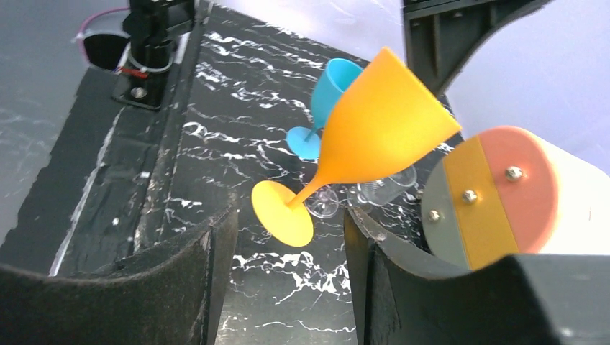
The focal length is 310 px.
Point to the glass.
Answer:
(378, 126)

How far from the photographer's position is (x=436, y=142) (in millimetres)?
217

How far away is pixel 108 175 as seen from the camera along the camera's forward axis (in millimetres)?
408

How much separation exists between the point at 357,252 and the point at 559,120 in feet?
2.526

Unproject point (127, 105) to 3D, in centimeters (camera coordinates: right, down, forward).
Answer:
(-27.2, -10.8, 47.3)

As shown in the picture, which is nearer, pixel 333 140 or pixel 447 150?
pixel 333 140

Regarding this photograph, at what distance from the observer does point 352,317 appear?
44.7 cm

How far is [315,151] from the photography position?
58.6 cm

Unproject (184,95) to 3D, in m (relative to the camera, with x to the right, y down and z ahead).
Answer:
(-0.207, -0.136, 0.530)

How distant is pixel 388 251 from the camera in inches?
3.41

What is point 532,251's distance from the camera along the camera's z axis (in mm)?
394

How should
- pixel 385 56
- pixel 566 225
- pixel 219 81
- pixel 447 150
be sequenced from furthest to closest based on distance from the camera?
1. pixel 447 150
2. pixel 219 81
3. pixel 566 225
4. pixel 385 56

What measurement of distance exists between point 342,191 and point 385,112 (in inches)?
14.32

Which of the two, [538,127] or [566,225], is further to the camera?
[538,127]

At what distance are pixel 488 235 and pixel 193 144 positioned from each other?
46.2cm

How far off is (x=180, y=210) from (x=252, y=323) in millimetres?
175

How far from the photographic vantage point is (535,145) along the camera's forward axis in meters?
0.427

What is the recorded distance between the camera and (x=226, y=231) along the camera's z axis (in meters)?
0.127
